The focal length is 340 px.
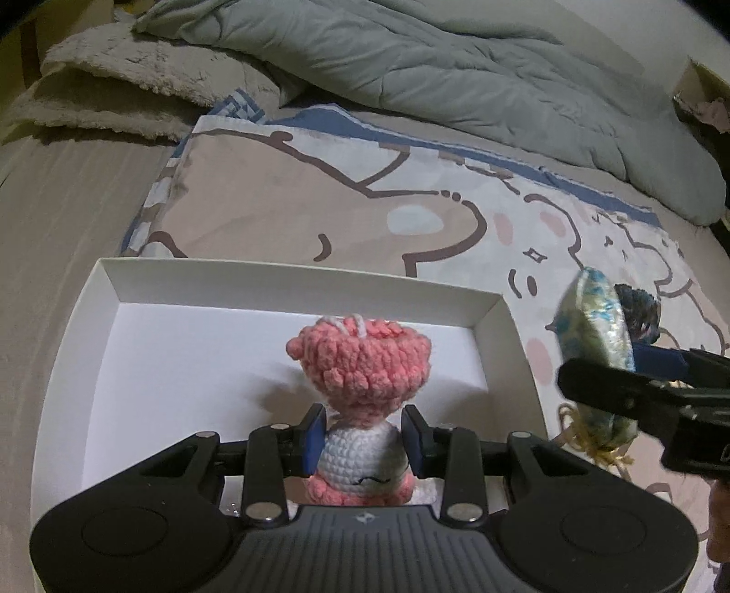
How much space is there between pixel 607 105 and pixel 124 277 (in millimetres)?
1089

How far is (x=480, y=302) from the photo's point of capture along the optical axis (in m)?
0.264

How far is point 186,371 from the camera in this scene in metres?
0.210

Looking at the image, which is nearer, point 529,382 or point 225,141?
point 529,382

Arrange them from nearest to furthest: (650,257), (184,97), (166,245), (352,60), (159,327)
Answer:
(159,327), (166,245), (184,97), (352,60), (650,257)

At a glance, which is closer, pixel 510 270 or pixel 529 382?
pixel 529 382

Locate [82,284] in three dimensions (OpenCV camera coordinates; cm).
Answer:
(-26.3, -4.6, 23.6)

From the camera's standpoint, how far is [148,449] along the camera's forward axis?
0.579ft

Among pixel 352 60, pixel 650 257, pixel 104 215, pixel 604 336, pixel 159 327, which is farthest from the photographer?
pixel 650 257

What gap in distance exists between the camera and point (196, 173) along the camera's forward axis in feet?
0.929

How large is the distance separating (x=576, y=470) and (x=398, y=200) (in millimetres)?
340

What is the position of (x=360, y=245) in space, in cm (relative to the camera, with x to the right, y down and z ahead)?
(-0.4, -8.4, 31.8)

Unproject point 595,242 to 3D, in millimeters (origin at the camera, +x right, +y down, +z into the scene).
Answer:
(353, -139, 421)

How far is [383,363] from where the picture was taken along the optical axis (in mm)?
125

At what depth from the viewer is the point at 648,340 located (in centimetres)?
32.0

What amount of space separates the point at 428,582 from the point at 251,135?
0.405 meters

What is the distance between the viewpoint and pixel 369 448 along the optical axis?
0.129 m

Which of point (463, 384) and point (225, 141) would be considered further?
point (225, 141)

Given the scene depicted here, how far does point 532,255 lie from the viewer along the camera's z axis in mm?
360

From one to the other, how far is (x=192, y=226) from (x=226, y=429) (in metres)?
0.178

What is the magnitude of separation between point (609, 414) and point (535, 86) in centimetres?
81.4

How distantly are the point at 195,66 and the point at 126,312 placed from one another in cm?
36.3

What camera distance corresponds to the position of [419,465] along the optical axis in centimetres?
10.0
